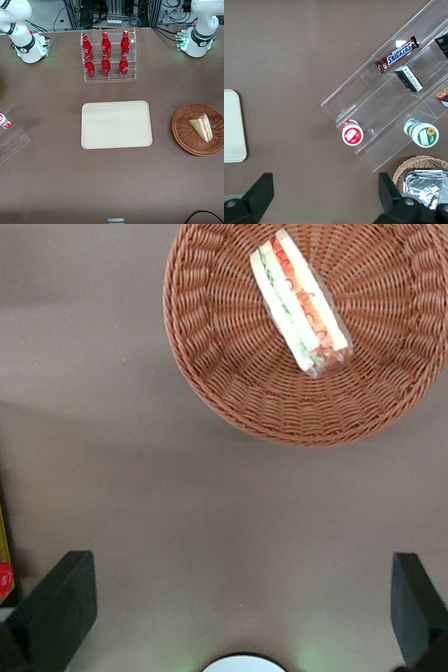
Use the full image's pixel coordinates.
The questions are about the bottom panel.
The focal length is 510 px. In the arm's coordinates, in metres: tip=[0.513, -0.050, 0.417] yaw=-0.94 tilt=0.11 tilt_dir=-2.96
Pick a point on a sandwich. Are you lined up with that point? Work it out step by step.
Sandwich: pixel (300, 302)
Where the gripper would land: (289, 348)
Error right in the picture ≈ 0.013 m
Error up in the picture ≈ 0.055 m
Picture right, in the arm's axes = (cos(yaw), sin(yaw)) = (cos(-0.94), sin(-0.94)) = (0.590, -0.808)
Picture up, in the arm's axes = (-sin(yaw), cos(yaw)) = (0.808, 0.590)
Move = error right * picture right + error up * picture up = 0.013 * (0.590, -0.808) + 0.055 * (0.808, 0.590) = (0.052, 0.022) m
Goal = tip + move = (0.513, -0.050) + (0.052, 0.022) = (0.565, -0.028) m
Length of the move = sqrt(0.052^2 + 0.022^2) = 0.056 m
Lined up (within 0.02 m)? 0.056 >= 0.02, so no
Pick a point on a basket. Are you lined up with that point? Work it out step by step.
Basket: pixel (387, 358)
Where the gripper would land: (289, 348)
Error right in the picture ≈ 0.107 m
Error up in the picture ≈ -0.013 m
Picture right, in the arm's axes = (cos(yaw), sin(yaw)) = (cos(-0.94), sin(-0.94)) = (0.590, -0.808)
Picture up, in the arm's axes = (-sin(yaw), cos(yaw)) = (0.808, 0.590)
Move = error right * picture right + error up * picture up = 0.107 * (0.590, -0.808) + (-0.013) * (0.808, 0.590) = (0.053, -0.094) m
Goal = tip + move = (0.513, -0.050) + (0.053, -0.094) = (0.566, -0.144) m
Length of the move = sqrt(0.053^2 + (-0.094)^2) = 0.108 m
Lined up (within 0.02 m)? 0.108 >= 0.02, so no
